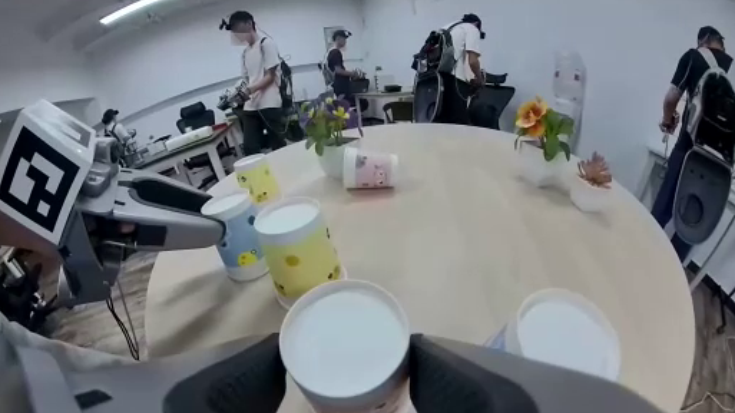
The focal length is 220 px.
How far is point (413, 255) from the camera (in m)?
0.23
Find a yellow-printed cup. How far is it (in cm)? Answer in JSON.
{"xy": [294, 237], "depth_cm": 14.6}
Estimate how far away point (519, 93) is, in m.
1.74
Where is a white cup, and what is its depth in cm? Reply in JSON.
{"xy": [346, 334], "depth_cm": 8.1}
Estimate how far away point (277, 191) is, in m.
0.36
